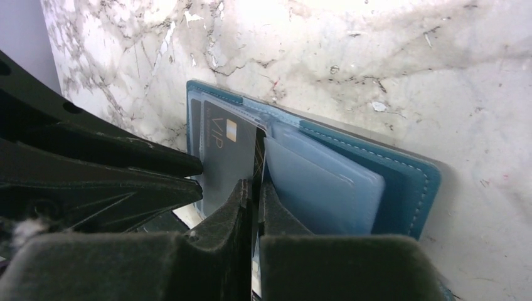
left or right to line up w/ the dark grey VIP card at pixel [233, 148]? -> left
Along the approach axis only, how far from the fingertips to the dark grey VIP card at pixel [233, 148]? -> 0.017 m
